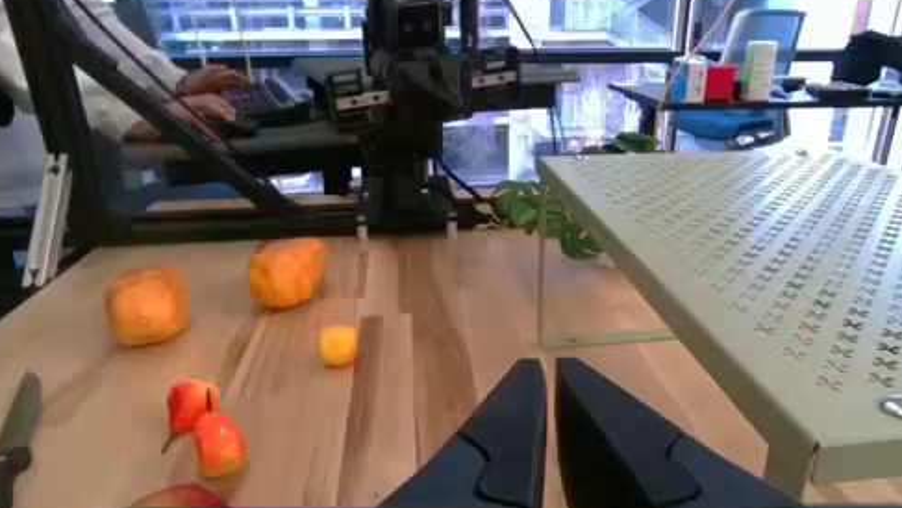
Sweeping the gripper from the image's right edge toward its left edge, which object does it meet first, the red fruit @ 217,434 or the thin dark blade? the red fruit
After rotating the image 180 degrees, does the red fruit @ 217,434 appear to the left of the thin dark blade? yes
